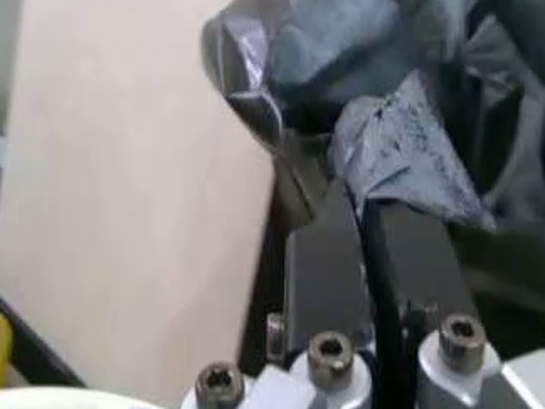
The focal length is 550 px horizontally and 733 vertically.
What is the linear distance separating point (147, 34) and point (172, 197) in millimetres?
138

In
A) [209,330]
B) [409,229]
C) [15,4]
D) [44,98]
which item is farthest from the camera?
[15,4]

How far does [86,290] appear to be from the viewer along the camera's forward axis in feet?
2.25

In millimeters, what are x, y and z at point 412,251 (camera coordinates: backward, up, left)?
(-110, -7, -29)

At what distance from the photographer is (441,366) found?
8.5 centimetres

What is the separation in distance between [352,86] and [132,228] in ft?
1.56

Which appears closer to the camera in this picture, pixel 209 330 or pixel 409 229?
pixel 409 229

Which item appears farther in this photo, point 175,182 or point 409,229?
point 175,182

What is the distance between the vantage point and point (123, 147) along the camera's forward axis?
63.7cm

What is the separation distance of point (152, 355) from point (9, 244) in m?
0.28

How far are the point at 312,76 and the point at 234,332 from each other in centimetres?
38.7

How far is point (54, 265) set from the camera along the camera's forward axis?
721 mm

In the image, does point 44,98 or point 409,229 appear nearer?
point 409,229

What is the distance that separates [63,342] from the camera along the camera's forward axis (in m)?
0.72

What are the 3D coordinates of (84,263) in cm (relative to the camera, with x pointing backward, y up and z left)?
(-68.6, -5.5, 23.2)

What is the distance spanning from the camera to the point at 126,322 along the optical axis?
25.58 inches

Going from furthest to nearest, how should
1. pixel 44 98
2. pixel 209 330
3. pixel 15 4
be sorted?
pixel 15 4, pixel 44 98, pixel 209 330

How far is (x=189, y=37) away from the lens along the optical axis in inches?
22.58

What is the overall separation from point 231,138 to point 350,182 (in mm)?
426

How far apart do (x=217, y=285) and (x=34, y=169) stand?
319 mm

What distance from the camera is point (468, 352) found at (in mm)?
84

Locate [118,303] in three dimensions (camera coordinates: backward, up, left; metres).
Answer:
(-0.657, -0.088, 0.182)

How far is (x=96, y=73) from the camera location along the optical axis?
656 millimetres
